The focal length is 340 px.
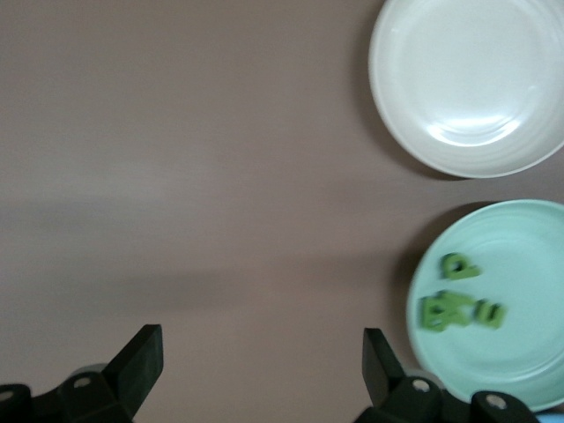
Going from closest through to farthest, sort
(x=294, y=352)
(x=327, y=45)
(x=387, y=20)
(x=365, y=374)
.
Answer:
(x=365, y=374) < (x=387, y=20) < (x=327, y=45) < (x=294, y=352)

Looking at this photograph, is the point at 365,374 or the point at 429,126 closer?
the point at 365,374

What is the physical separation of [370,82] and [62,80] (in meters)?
0.290

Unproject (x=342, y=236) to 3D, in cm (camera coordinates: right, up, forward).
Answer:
(5.6, -2.1, 33.2)

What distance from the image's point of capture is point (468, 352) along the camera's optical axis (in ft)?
1.088

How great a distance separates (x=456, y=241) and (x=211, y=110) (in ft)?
0.862

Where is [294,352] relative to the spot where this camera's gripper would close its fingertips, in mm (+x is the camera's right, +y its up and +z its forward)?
(20, -76, 178)

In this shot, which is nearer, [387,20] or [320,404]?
[387,20]

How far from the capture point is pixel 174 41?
320 millimetres

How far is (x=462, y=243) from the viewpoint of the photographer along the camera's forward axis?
1.057ft

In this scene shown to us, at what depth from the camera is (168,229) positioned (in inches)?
13.17

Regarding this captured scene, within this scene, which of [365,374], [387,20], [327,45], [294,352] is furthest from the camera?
[294,352]

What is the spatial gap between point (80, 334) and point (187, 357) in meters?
0.111

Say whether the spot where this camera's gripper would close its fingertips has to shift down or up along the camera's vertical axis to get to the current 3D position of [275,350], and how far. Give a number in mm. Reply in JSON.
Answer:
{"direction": "down", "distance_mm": 73}

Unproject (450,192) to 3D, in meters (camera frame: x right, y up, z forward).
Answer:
(0.159, 0.022, 0.326)

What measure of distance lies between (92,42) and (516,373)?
0.518m

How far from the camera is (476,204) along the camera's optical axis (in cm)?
32.7

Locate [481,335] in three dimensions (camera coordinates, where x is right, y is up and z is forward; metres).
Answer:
(0.193, -0.118, 0.332)

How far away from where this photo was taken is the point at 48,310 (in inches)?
13.53

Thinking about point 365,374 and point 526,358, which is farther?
point 526,358

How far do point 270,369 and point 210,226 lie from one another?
15.6 cm

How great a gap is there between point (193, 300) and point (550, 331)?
13.80 inches

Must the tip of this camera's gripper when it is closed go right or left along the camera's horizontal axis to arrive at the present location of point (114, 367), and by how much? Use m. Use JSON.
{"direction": "left", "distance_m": 0.048}

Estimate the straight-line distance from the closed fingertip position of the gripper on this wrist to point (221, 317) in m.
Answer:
0.188

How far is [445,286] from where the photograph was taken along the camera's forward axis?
0.329 metres

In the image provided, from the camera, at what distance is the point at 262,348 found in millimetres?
342

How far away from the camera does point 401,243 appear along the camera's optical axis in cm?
33.1
